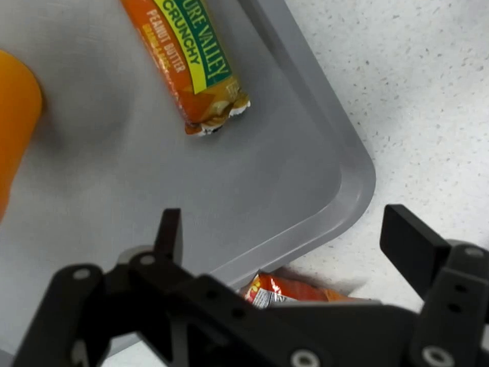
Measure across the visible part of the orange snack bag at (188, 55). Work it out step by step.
Actual size ≈ 3.6 cm
Opposite edges: (160, 70), (218, 40)
Apparent size = √((218 − 160)² + (70 − 40)²) = 65 px
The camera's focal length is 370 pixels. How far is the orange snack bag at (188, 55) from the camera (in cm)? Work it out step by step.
Depth = focal length × actual size ÷ apparent size = 370 × 3.6 ÷ 65 = 20.5 cm
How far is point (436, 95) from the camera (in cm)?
26.0
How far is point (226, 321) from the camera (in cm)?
7.9
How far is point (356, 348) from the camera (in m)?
0.079
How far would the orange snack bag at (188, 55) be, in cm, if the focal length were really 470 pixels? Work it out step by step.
Depth = focal length × actual size ÷ apparent size = 470 × 3.6 ÷ 65 = 26.0 cm
